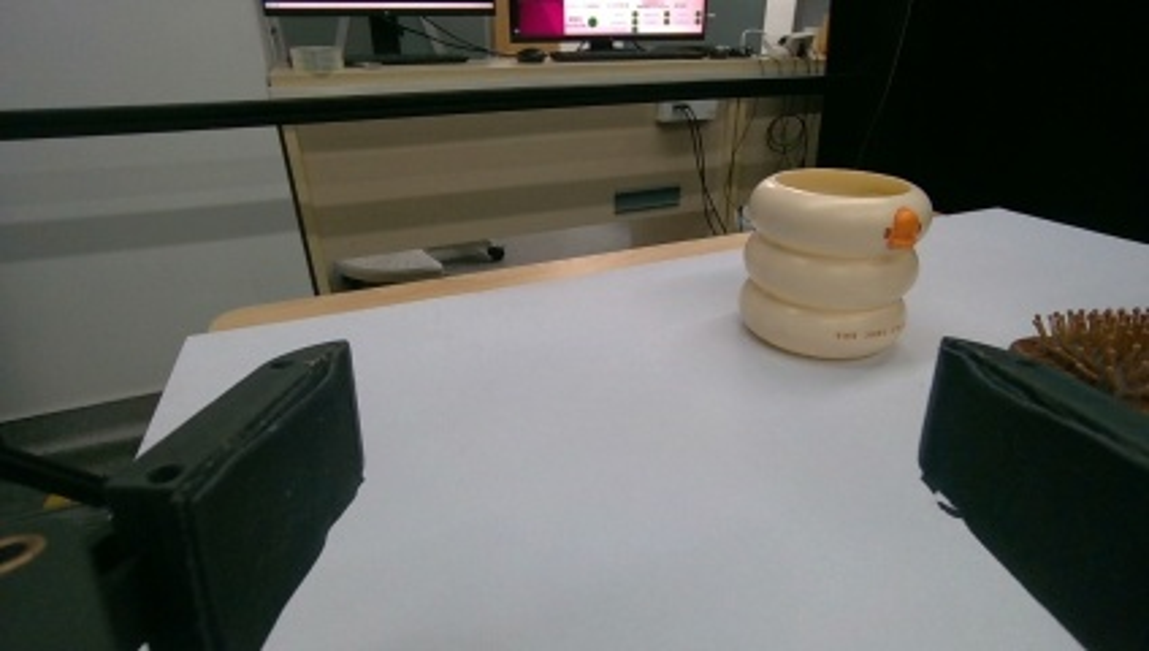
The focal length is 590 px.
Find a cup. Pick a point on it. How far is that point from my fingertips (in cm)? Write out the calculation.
Where the fingertips would meet: pixel (625, 364), depth ≈ 11.4 cm
Cup: pixel (830, 267), depth ≈ 33.2 cm
Forward = object depth − fingertip depth = 33.2 − 11.4 = 21.8 cm
Right of the fingertips ≈ 13.4 cm
Down from the fingertips ≈ -4.0 cm
Distance = √(forward² + right² + down²) = √(21.8² + 13.4² + (-4.0)²) = 25.9 cm
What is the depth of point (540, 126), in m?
1.471
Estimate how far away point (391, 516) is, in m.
0.246
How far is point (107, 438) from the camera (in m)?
1.349
